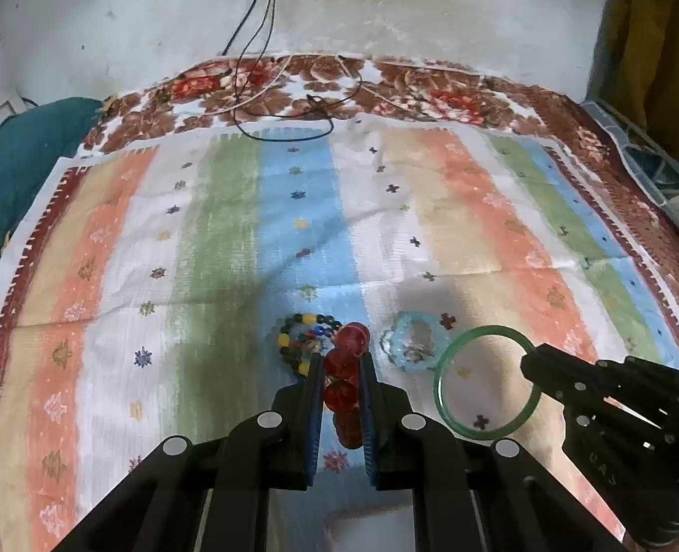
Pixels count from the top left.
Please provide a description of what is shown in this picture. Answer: A black gripper holds red beads above a multicoloured striped cloth spread over a floral cover, with beaded bracelets and a green ring nearby.
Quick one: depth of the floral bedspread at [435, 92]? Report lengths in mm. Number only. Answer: 687
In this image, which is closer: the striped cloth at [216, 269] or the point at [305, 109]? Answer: striped cloth at [216, 269]
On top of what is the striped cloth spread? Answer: A brown and red floral cover
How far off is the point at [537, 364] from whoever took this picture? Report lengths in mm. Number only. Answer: 150
